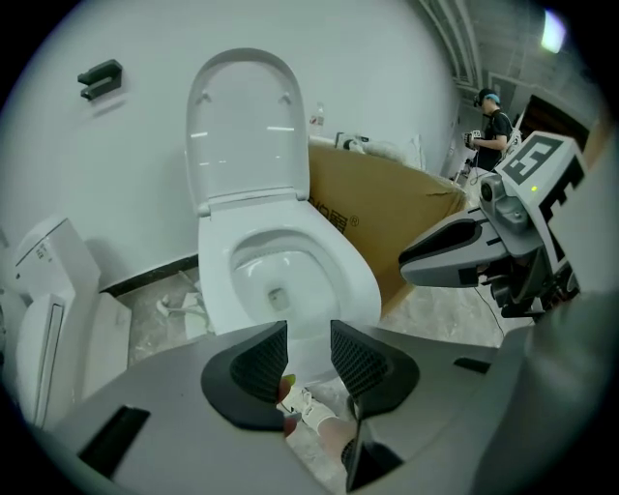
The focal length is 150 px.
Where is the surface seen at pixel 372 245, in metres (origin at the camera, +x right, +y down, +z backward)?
(0.185, -0.013, -0.401)

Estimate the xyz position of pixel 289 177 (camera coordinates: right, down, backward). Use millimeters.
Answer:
(-70, -265, -501)

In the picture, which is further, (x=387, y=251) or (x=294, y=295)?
(x=294, y=295)

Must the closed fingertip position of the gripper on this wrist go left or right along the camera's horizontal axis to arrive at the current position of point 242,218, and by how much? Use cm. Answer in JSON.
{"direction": "left", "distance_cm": 20.3}

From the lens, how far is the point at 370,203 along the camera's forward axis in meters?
0.366

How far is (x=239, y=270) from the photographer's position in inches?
17.46

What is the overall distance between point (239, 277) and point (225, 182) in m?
0.312

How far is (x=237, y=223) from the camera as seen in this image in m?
0.382

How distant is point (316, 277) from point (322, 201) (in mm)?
278

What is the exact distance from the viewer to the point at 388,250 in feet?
1.192

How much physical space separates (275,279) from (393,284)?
39.5 cm

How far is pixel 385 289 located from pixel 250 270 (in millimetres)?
440

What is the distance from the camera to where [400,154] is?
482 mm

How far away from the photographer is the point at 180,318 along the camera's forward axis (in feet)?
1.737

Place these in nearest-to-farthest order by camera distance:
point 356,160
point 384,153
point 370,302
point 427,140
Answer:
point 370,302
point 356,160
point 384,153
point 427,140

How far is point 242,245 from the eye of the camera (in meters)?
0.382

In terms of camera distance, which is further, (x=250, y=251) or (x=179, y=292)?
(x=179, y=292)

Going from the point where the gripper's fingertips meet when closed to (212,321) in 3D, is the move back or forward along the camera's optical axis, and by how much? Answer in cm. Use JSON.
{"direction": "forward", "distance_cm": 7.2}

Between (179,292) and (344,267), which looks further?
(179,292)

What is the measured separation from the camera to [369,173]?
340 millimetres

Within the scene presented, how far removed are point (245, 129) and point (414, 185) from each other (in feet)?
1.621

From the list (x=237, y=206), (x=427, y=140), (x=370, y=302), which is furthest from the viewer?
(x=427, y=140)

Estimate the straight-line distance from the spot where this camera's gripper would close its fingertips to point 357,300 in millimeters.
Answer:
177

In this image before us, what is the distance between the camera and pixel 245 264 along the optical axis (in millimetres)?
460

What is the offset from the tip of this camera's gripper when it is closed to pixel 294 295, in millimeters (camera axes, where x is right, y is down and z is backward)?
(-61, 119, -421)

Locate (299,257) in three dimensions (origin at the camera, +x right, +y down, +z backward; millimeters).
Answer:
(-34, 30, -520)

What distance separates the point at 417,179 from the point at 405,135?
1.565 meters
